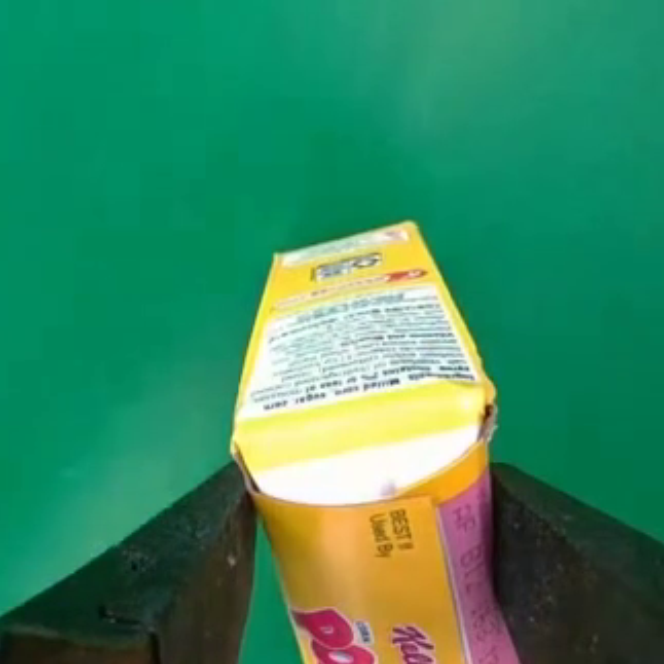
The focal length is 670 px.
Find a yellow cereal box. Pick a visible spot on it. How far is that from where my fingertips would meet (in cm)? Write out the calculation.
Where the fingertips would meet: pixel (371, 490), depth ≈ 11.0 cm
Yellow cereal box: pixel (366, 408), depth ≈ 9.1 cm
Ahead = object depth - fingertip depth = 9.1 - 11.0 = -1.9 cm
Right of the fingertips ≈ -0.2 cm
Down from the fingertips ≈ -1.4 cm
Total distance = sqrt(ahead^2 + right^2 + down^2) = sqrt((-1.9)^2 + (-0.2)^2 + (-1.4)^2) = 2.4 cm
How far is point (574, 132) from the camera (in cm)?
22.9
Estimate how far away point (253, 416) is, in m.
0.097
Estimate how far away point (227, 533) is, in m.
0.082
